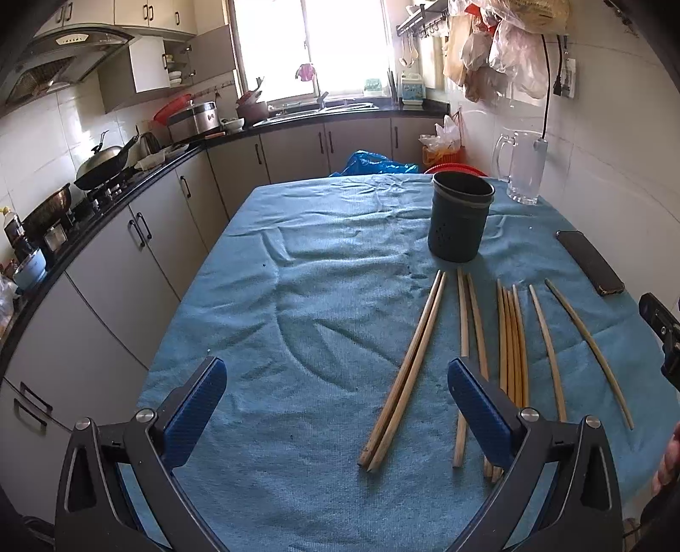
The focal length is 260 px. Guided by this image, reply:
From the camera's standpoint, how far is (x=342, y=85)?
153.4 centimetres

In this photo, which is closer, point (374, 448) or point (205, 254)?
point (374, 448)

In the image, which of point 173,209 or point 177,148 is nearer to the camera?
point 173,209

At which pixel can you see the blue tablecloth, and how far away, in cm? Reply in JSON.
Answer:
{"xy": [298, 306], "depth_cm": 29.4}

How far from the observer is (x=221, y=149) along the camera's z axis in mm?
1301

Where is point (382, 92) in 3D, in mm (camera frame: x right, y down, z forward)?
(322, -1393, 1525)

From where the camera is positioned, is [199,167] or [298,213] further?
[199,167]

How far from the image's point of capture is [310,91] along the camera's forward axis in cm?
158.5

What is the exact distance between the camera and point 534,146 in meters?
0.36

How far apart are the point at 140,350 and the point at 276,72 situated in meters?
2.01

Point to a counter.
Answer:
(108, 212)

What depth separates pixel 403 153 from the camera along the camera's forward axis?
134.2 cm

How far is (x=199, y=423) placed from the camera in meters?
0.08

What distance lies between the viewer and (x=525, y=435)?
5.3cm

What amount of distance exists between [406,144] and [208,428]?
153.2cm

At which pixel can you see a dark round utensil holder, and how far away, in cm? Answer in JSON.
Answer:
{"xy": [459, 217], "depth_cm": 28.1}

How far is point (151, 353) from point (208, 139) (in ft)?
4.00

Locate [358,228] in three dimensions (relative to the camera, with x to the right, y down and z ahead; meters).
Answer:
(0.033, -0.086, 0.407)

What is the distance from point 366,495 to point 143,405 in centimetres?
23.7

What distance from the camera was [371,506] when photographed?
0.448 feet
